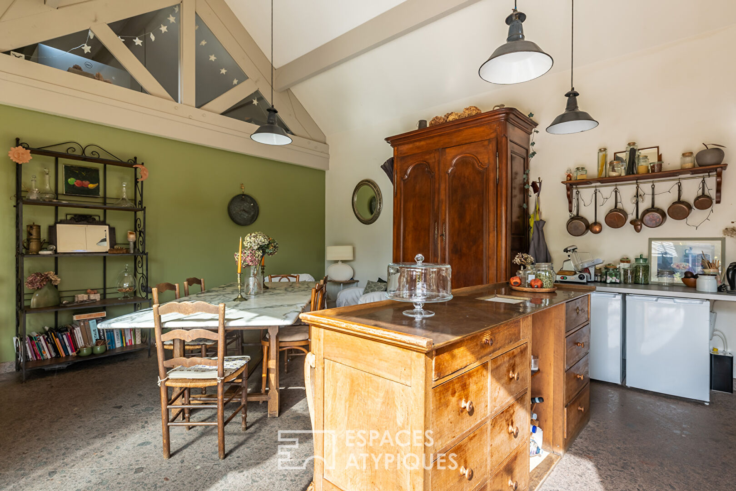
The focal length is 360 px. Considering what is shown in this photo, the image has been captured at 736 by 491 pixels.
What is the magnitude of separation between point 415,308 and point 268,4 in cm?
494

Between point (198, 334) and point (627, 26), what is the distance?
4315mm

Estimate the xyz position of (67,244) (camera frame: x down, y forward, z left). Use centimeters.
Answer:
(-1, 367, 307)

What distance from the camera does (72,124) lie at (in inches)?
151

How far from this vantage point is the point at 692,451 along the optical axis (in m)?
2.15

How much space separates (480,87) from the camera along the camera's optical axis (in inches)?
173

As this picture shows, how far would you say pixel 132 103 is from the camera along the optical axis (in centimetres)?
412

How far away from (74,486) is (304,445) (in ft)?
3.81

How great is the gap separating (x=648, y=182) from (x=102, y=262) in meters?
5.74

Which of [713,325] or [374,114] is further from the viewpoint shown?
[374,114]

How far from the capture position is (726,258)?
9.95 ft

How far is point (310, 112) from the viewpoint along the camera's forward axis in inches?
238

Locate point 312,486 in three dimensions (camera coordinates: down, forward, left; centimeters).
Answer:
(107, 159, 25)

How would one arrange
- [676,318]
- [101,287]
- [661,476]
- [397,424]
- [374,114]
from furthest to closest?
[374,114] > [101,287] > [676,318] > [661,476] > [397,424]

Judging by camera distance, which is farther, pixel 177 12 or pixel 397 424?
pixel 177 12

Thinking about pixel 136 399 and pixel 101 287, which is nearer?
pixel 136 399

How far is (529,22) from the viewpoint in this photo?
11.7 feet

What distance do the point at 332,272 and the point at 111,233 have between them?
293 cm

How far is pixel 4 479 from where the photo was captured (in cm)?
186

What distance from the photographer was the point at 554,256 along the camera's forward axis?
3896 millimetres

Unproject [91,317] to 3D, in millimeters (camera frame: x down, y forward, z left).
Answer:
(758, 3775, 2909)

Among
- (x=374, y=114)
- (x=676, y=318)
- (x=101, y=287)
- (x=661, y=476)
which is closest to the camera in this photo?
(x=661, y=476)

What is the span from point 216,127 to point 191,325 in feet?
11.7
